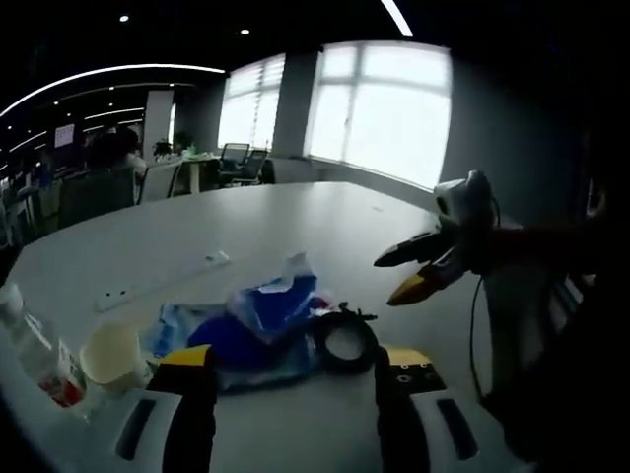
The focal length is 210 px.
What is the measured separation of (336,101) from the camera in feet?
7.616

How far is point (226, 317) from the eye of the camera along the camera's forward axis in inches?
9.94

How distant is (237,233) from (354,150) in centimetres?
222.4

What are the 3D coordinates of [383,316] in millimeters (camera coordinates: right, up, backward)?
(119, -137, -330)

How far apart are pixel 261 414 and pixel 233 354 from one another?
83 millimetres

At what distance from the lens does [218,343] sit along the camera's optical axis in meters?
0.216

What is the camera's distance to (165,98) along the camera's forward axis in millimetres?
3219

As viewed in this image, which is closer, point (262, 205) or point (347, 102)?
point (262, 205)

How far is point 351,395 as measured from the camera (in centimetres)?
19.6

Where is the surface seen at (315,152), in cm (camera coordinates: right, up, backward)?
(2.2, 117.2, -274.4)

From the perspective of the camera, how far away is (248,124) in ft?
11.068

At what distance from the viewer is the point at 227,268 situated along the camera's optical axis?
388mm

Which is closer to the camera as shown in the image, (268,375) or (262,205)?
(268,375)

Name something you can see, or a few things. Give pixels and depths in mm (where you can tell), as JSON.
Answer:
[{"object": "white power strip", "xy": [163, 281], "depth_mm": 313}, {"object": "paper cup", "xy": [110, 354]}, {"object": "coiled black cable", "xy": [345, 340]}, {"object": "white table", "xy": [297, 212], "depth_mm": 733}, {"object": "water bottle", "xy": [39, 351]}]

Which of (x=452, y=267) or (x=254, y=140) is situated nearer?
(x=452, y=267)

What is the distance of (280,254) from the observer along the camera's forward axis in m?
0.464

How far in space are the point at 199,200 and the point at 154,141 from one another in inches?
184.11

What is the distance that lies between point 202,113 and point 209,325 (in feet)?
17.703
